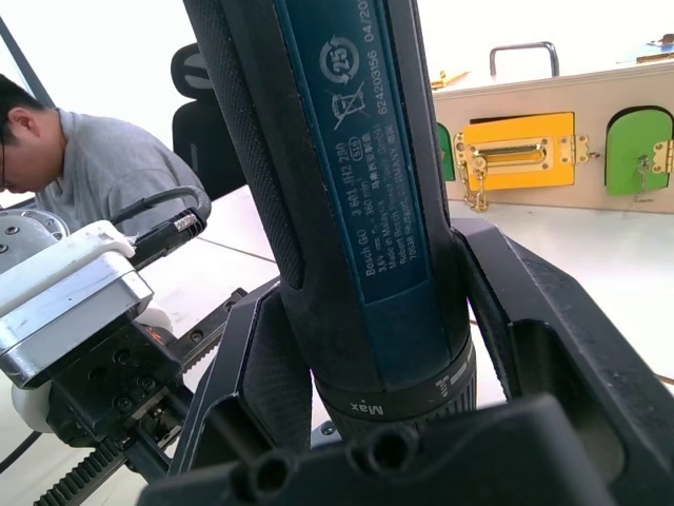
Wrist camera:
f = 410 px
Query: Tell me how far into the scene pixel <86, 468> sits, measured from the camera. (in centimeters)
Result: 14.6 centimeters
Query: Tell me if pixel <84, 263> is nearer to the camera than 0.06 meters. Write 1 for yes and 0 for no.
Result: 0
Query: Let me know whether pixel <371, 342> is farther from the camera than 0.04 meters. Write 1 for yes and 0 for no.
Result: 1
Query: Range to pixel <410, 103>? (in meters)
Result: 0.064 meters
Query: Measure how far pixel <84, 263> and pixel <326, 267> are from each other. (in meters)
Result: 0.095 meters
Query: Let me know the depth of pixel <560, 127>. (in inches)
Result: 13.0 inches
